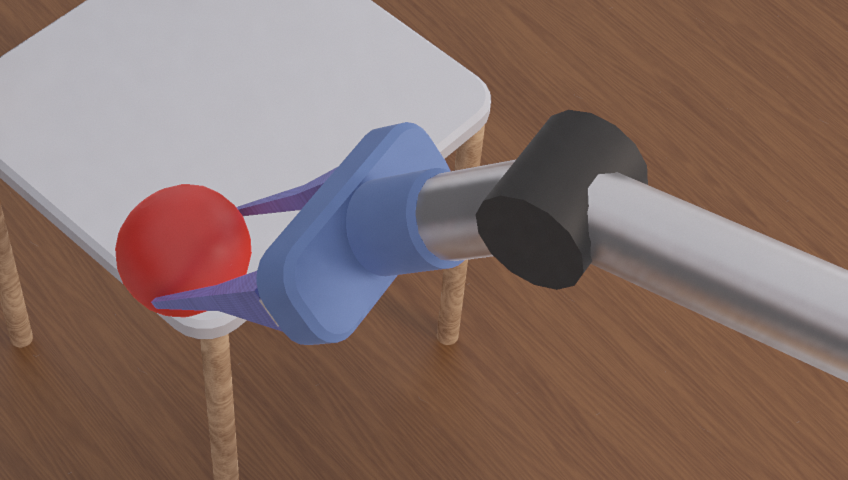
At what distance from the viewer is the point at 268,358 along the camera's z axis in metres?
2.146

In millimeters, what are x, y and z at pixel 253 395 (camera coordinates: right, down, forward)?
(-211, 193, 2113)

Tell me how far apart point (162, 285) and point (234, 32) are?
0.993 m

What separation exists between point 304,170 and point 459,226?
0.999 metres

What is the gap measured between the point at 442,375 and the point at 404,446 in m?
0.113

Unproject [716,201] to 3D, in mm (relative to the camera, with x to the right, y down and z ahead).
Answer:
(400, -53, 2333)

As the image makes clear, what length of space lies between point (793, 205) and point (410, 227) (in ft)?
5.405

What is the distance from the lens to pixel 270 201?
3.001 ft

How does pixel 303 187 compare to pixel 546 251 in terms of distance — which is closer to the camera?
pixel 546 251

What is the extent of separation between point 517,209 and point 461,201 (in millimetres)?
48

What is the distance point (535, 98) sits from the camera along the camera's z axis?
7.963ft

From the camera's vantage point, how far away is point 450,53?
2470mm

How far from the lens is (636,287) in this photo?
2241 mm

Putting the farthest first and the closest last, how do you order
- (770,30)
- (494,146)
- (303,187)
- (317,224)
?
(770,30) > (494,146) > (303,187) > (317,224)

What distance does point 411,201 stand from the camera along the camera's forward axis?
77.3 centimetres

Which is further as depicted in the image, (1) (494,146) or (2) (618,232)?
(1) (494,146)

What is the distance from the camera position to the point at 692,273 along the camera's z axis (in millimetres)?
685

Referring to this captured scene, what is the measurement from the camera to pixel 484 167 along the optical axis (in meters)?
0.759

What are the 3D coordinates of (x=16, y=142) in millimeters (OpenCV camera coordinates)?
(-417, -100, 1743)

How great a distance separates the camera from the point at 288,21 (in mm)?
1863

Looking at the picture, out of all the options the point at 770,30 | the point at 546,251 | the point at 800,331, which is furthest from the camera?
the point at 770,30

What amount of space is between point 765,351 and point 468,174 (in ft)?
4.930
